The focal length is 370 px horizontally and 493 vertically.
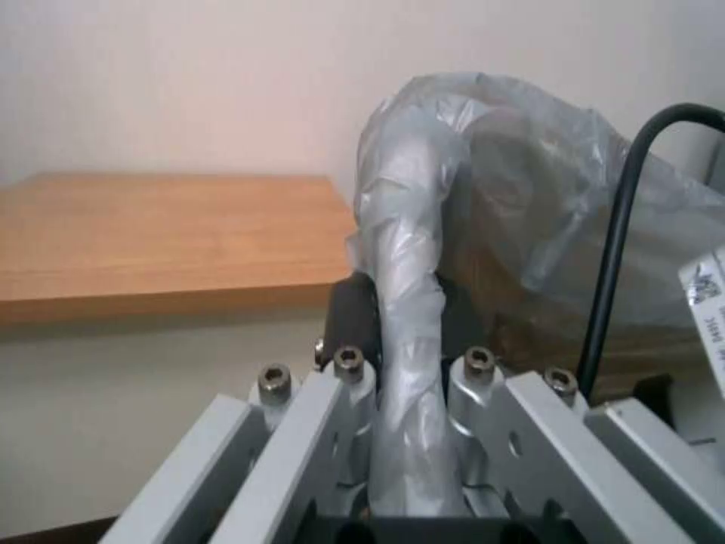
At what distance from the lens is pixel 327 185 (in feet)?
1.81

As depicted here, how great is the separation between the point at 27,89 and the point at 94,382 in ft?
1.30

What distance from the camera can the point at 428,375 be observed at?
0.325ft

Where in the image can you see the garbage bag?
[405,301]

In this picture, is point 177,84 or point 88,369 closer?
point 88,369

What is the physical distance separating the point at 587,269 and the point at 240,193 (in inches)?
16.48

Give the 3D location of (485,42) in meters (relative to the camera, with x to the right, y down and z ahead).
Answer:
(0.201, -0.284, 0.599)

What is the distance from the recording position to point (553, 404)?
0.08m

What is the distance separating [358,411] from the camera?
92 mm

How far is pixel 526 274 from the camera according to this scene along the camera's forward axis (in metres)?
0.15

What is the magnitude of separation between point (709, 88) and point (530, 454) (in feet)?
3.19

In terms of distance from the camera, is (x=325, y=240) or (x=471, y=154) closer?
(x=471, y=154)

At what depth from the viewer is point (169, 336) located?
26.8 centimetres

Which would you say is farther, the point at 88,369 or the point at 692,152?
the point at 692,152

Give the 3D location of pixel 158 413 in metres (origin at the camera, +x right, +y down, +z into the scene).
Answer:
(-0.160, 0.083, 0.283)

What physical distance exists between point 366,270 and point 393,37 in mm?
514

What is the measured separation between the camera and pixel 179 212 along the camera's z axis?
0.39m

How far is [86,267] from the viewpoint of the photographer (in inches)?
10.71
